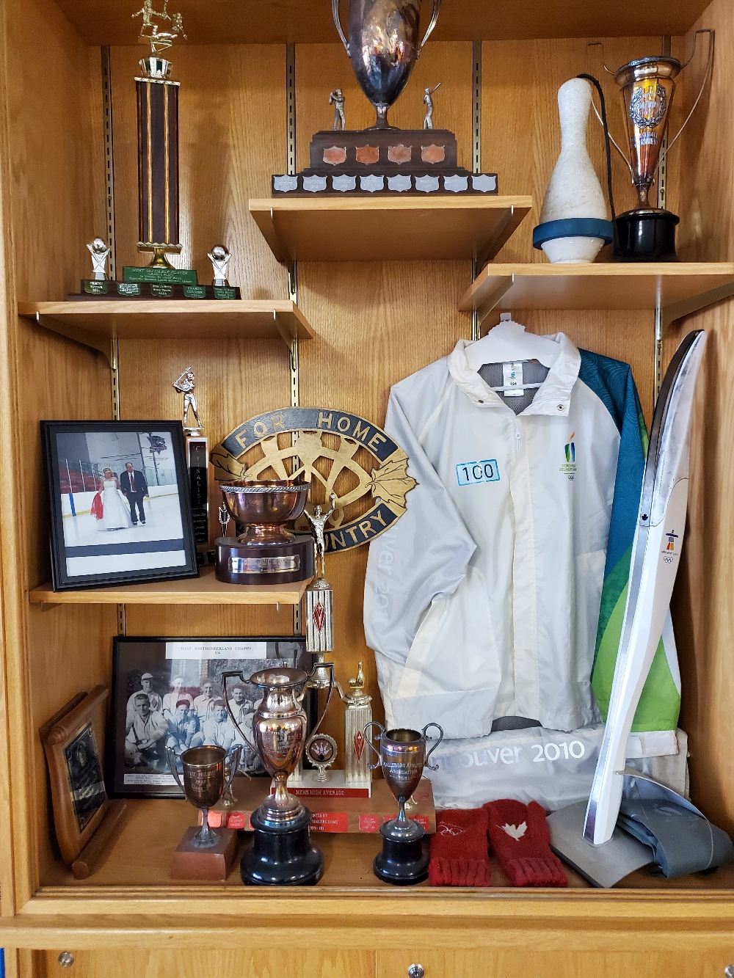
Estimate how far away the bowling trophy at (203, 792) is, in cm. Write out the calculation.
Endpoints: (201, 746), (206, 879)
Real size ≈ 22.1 cm
Size in pixels = √((206 - 201)² + (879 - 746)²) = 133 px
Focal length ≈ 730 px
Distance from the camera = focal length · real size / size in pixels = 730 · 22.1 / 133 = 121.3 cm
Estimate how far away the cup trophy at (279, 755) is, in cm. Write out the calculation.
Endpoints: (264, 669), (282, 885)
Real size ≈ 35.7 cm
Size in pixels = √((282 - 264)² + (885 - 669)²) = 217 px
Distance from the camera = focal length · real size / size in pixels = 730 · 35.7 / 217 = 120.1 cm
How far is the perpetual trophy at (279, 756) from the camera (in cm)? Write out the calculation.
Endpoints: (264, 669), (283, 885)
Real size ≈ 35.8 cm
Size in pixels = √((283 - 264)² + (885 - 669)²) = 217 px
Distance from the camera = focal length · real size / size in pixels = 730 · 35.8 / 217 = 120.4 cm
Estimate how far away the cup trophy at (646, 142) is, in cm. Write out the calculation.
Endpoints: (650, 57), (650, 261)
Real size ≈ 34.2 cm
Size in pixels = 261 - 57 = 204 px
Distance from the camera = focal length · real size / size in pixels = 730 · 34.2 / 204 = 122.4 cm
